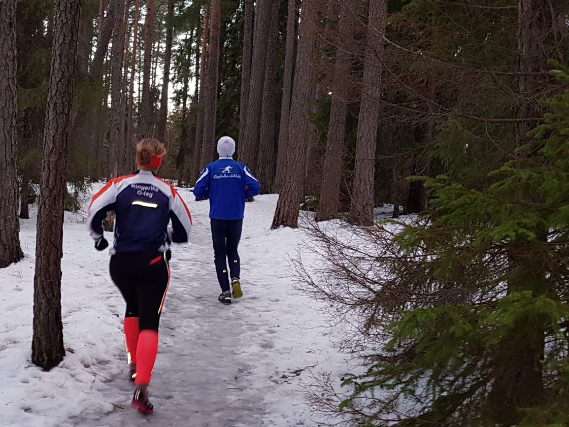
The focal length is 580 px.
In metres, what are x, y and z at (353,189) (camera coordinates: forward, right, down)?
(13.04, 1.45, -0.53)

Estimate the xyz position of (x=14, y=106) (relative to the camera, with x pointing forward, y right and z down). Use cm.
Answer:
(818, -399, -159)

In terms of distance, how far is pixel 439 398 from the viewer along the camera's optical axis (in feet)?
10.3

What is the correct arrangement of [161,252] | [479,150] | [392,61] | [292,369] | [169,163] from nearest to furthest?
[161,252] < [292,369] < [392,61] < [479,150] < [169,163]

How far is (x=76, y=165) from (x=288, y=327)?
31.3ft

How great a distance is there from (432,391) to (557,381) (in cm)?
66

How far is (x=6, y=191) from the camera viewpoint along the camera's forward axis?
321 inches

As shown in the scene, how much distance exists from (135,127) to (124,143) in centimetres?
2075

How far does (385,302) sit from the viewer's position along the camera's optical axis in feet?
12.8

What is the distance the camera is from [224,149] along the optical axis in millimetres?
8073

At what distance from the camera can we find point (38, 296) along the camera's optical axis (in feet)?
15.4

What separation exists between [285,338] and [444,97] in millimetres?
3250

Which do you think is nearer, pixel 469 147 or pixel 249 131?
pixel 469 147

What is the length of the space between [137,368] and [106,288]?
3738 mm

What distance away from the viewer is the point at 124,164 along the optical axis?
4085 centimetres

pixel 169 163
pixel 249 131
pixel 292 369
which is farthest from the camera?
pixel 169 163

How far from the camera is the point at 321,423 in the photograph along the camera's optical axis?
4222 mm

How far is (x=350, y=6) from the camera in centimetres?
781

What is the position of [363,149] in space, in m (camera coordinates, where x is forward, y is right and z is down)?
(13.47, 1.73, -1.43)

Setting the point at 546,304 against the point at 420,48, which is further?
the point at 420,48

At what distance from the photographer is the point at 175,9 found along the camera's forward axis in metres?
28.5

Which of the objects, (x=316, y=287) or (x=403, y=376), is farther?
(x=316, y=287)

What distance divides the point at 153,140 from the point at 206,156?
21.1m
